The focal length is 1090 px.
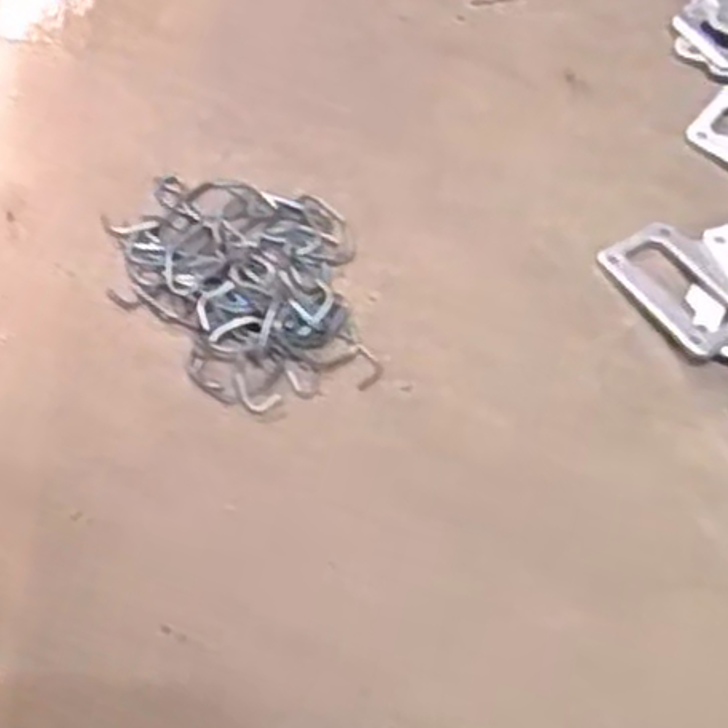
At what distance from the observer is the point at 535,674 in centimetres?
35.0

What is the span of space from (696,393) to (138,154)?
0.21 meters

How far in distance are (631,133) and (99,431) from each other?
0.803ft

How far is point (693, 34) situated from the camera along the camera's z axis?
475 mm

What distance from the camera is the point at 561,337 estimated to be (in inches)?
15.91

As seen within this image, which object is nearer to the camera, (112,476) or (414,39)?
(112,476)

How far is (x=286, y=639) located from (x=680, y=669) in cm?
11.8

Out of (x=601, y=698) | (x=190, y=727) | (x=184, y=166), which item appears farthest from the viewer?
(x=184, y=166)

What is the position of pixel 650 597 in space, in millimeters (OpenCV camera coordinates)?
(83, 69, 368)

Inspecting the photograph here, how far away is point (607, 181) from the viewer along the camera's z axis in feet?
1.44

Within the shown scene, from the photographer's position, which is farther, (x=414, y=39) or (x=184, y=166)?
(x=414, y=39)

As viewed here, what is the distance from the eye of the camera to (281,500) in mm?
351

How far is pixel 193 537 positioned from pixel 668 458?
0.16m

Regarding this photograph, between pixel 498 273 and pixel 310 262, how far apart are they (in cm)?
6.9

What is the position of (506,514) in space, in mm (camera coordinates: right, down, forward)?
(42, 46, 369)

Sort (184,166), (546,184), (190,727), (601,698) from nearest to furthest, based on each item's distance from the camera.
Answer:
(190,727) → (601,698) → (184,166) → (546,184)

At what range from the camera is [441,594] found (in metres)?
0.35

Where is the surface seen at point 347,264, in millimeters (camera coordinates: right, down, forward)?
(-7, -36, 390)

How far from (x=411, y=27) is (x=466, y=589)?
0.23m

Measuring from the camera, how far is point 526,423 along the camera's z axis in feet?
1.26

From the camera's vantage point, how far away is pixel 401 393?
378 mm

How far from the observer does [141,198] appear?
38.0cm
